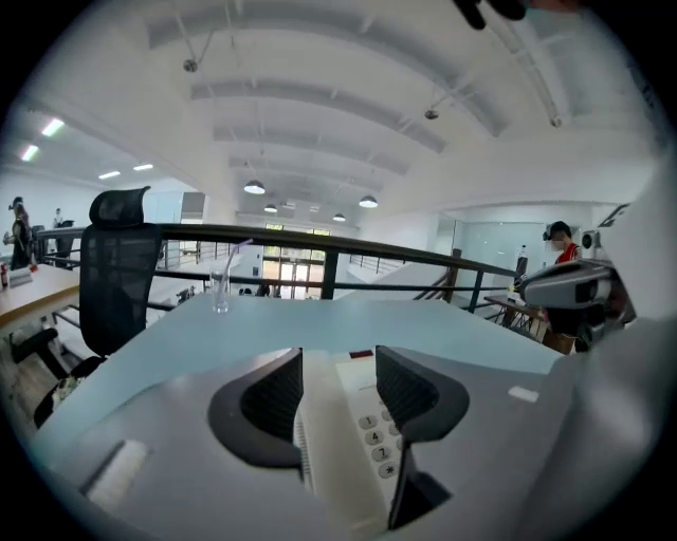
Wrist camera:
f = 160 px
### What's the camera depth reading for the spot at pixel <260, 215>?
6.30 m

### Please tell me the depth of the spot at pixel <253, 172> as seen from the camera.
4.90 m

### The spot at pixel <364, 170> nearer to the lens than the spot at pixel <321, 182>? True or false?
true

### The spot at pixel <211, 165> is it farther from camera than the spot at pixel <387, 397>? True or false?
true

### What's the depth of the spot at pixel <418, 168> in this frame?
3.89 m

